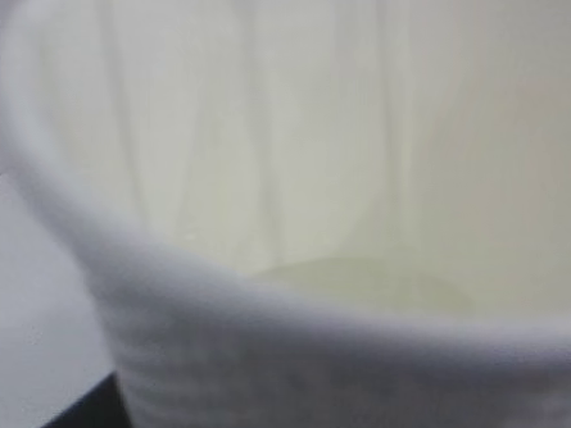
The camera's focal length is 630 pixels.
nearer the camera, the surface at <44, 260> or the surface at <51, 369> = the surface at <51, 369>
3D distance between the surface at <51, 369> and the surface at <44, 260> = 5 in
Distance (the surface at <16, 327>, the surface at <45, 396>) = 3 in
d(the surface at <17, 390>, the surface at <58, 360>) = 1 in
